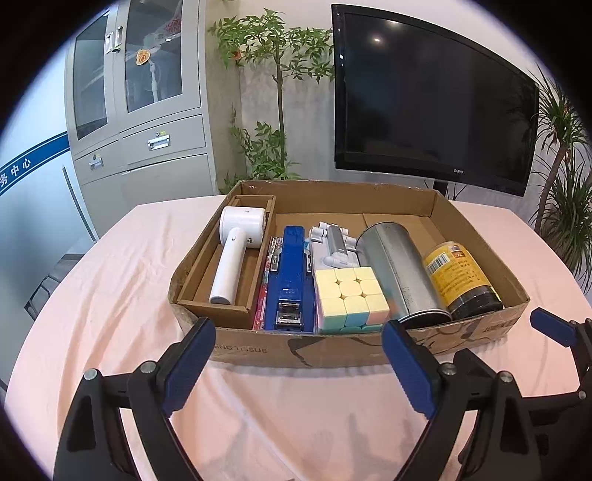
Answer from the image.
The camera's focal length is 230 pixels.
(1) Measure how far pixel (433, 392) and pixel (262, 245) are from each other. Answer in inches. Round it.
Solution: Roughly 11 in
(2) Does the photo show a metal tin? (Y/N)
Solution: Y
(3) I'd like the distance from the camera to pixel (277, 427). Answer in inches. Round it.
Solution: Roughly 7 in
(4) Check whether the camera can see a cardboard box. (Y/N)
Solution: Y
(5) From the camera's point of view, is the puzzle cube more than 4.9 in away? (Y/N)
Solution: Y
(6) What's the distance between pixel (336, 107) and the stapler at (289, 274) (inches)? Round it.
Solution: Roughly 27 in
